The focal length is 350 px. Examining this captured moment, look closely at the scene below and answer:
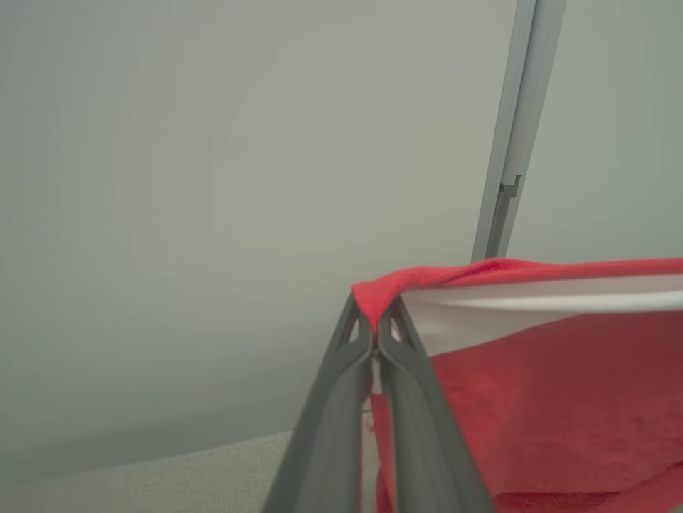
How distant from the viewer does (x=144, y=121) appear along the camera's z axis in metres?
0.382

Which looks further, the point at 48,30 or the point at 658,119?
the point at 658,119

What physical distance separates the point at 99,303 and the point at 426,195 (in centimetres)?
43.8

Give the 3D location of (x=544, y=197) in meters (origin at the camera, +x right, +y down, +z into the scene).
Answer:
(0.332, -0.098, 0.542)

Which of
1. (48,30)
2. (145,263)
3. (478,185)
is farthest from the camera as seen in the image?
(478,185)

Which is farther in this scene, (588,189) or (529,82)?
(588,189)

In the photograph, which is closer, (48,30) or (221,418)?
(48,30)

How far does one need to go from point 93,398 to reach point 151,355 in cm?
10.1

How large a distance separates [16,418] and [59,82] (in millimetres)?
428

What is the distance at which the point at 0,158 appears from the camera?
14.31 inches

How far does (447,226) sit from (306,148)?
23.5cm

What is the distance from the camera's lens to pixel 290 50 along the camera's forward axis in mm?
386

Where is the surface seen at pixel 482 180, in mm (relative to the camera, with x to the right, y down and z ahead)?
(212, -114, 509)

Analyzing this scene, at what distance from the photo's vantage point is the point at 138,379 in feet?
1.624

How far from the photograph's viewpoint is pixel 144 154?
39.4cm

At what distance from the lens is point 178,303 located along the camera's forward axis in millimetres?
467

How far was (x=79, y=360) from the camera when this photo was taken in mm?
464

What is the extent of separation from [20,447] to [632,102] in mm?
1030

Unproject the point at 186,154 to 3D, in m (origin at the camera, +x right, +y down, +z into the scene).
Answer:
(-0.167, -0.111, 0.403)

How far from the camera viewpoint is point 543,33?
0.439 m

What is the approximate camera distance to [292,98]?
1.330ft

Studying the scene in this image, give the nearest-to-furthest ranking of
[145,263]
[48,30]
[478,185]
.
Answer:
[48,30]
[145,263]
[478,185]

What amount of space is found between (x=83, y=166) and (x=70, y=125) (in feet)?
0.130
